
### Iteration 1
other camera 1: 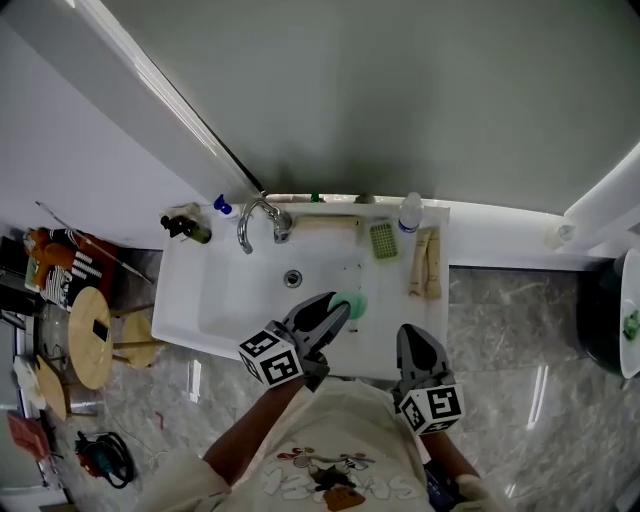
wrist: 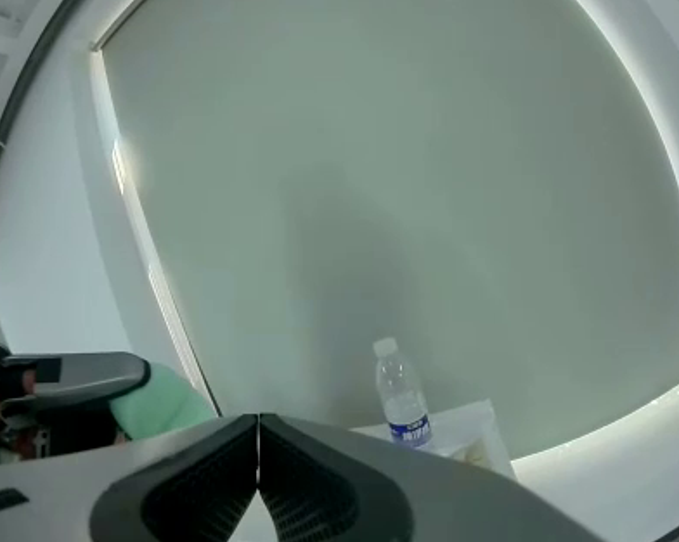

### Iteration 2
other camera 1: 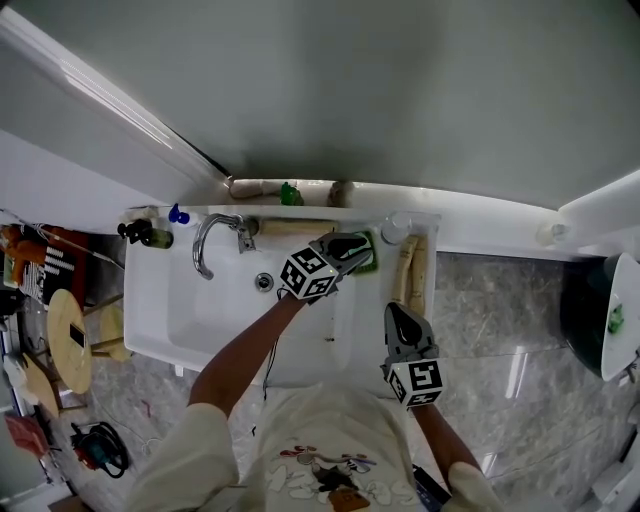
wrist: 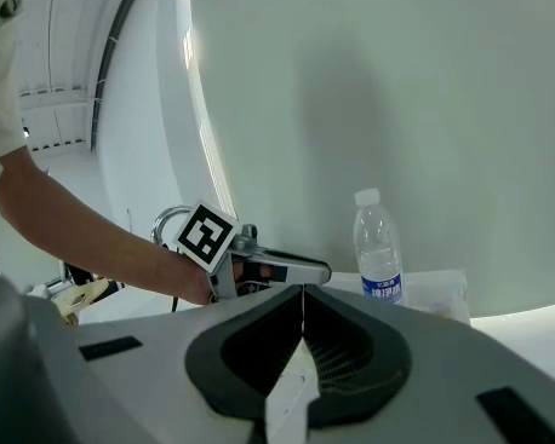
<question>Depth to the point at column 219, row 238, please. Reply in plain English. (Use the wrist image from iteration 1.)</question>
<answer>I'd estimate 67.5 centimeters.</answer>
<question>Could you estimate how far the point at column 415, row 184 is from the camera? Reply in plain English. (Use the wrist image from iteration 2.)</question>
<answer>The camera is 36.8 centimeters from the point at column 415, row 184.</answer>
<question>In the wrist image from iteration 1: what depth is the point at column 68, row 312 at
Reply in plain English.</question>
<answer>Roughly 58.5 centimeters.</answer>
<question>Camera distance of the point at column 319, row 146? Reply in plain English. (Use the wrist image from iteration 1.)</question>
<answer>61.6 centimeters or so.</answer>
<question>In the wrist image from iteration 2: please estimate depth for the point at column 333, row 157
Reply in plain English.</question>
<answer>About 46.7 centimeters from the camera.</answer>
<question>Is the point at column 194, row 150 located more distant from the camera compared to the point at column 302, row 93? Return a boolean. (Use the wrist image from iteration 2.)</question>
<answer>true</answer>
